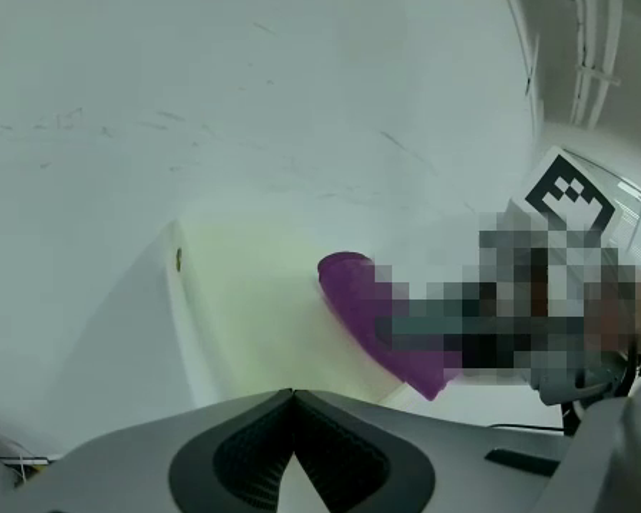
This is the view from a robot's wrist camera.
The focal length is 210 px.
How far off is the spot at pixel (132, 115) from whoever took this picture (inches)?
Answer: 7.7
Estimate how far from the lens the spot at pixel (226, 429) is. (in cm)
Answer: 5.8
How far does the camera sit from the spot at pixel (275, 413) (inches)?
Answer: 3.1
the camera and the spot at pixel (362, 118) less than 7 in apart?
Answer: Nope.
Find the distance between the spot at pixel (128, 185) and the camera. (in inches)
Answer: 8.9
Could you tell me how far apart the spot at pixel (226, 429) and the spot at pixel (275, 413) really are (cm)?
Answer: 2.6
